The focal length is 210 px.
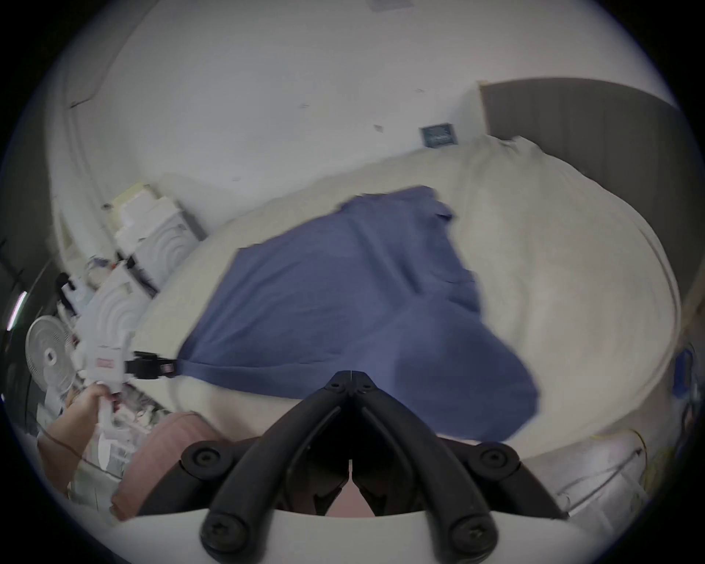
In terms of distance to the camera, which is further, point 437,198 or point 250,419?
point 437,198

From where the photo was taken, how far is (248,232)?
2.671ft

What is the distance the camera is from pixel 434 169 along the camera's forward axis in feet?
1.892

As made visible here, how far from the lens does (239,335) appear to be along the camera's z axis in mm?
350

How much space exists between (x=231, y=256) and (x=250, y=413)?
1.994 ft

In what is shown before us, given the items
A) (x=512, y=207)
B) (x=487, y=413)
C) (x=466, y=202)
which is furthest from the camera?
(x=466, y=202)

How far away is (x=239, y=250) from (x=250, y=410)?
0.600m

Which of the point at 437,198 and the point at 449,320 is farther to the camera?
the point at 437,198

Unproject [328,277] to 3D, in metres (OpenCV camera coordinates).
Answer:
(-0.044, -0.008, 0.375)

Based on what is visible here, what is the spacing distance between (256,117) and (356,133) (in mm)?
619

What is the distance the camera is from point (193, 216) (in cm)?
141.3

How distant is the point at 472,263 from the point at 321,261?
0.919 feet

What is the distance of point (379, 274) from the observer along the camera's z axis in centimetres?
33.0

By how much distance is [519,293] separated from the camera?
0.673 feet

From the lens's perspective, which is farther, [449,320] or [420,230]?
[420,230]

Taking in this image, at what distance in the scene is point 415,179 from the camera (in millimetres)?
564

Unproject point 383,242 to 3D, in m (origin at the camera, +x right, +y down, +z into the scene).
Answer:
(0.057, -0.075, 0.381)

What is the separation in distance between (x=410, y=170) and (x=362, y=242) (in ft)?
1.440

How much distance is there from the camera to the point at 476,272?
260 millimetres

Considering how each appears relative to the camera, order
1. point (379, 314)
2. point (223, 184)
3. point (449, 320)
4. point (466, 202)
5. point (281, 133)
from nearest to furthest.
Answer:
point (449, 320), point (379, 314), point (466, 202), point (281, 133), point (223, 184)

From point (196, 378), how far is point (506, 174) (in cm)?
84.9

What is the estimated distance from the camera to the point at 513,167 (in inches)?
15.57

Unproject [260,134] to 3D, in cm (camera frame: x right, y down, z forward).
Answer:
(-55.7, -89.5, 97.4)
